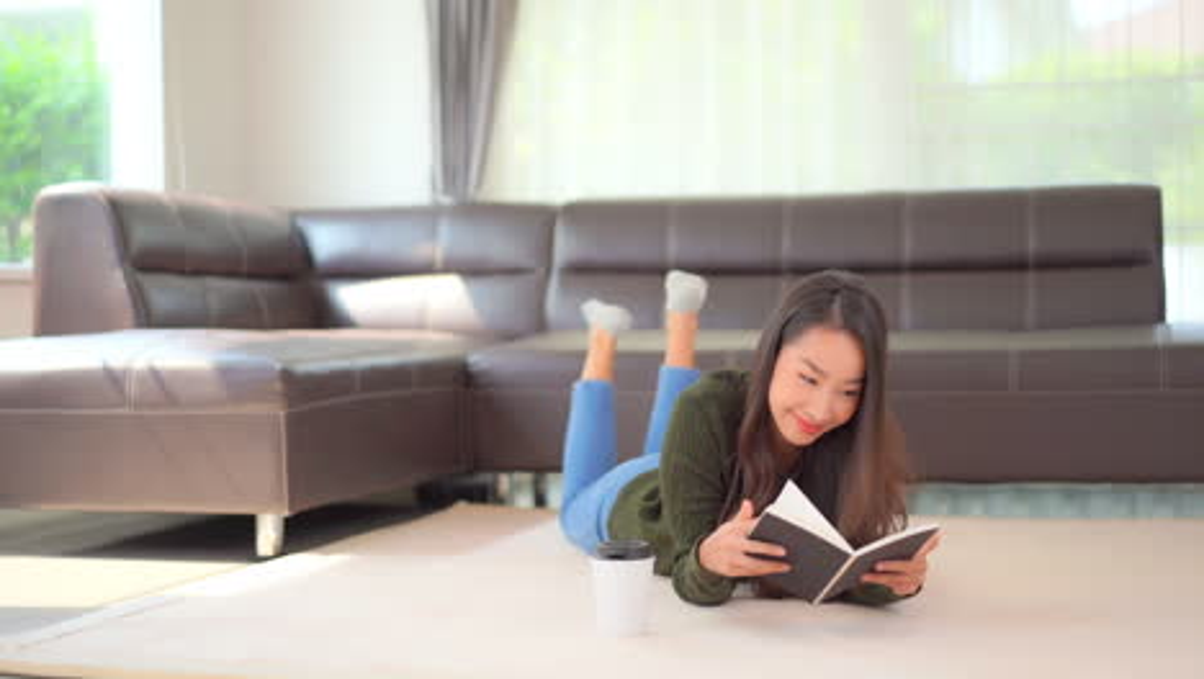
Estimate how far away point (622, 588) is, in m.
1.98
